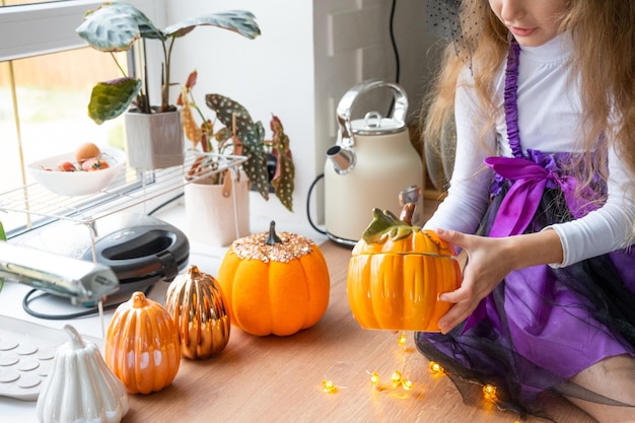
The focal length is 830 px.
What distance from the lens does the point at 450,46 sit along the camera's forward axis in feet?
4.09

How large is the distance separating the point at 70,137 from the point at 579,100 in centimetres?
92

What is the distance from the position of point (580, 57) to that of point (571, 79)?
0.05m

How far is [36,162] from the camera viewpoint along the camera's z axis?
1271mm

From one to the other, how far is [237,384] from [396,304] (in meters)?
0.26

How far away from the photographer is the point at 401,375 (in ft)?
3.60

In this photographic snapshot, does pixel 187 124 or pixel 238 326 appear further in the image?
pixel 187 124

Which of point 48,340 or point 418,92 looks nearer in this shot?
point 48,340

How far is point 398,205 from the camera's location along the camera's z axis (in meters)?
1.47

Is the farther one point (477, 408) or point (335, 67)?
point (335, 67)

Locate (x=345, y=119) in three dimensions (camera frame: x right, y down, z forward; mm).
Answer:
(47, -156, 1412)

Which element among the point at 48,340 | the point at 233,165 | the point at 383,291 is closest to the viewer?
the point at 383,291

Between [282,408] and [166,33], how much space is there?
58cm

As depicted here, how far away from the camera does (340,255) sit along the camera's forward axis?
1.49 meters

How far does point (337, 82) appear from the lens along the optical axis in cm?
158

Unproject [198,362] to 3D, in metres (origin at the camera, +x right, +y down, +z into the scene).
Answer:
(-0.16, 0.21, 1.15)

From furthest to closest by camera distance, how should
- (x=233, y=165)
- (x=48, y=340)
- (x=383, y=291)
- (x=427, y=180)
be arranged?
1. (x=427, y=180)
2. (x=233, y=165)
3. (x=48, y=340)
4. (x=383, y=291)

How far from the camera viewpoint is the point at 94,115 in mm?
1195

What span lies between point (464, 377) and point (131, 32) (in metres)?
0.64

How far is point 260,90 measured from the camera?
5.17ft

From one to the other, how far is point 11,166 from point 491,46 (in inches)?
32.4

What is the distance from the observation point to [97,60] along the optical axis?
157 cm

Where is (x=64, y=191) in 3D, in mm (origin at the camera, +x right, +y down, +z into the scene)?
(-379, -30, 1250)
